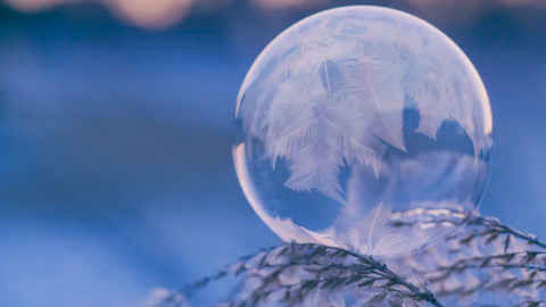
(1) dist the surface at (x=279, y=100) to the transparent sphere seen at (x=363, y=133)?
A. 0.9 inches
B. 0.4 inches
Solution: A
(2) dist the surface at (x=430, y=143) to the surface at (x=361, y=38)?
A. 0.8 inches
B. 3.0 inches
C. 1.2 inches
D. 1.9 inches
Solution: C
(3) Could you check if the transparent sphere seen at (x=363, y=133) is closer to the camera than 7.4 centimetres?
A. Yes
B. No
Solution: B
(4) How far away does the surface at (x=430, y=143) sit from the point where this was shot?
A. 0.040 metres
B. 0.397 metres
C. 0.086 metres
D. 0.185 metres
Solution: D
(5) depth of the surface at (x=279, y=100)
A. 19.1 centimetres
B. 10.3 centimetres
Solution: A
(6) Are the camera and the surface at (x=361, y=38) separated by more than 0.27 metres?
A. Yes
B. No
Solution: B
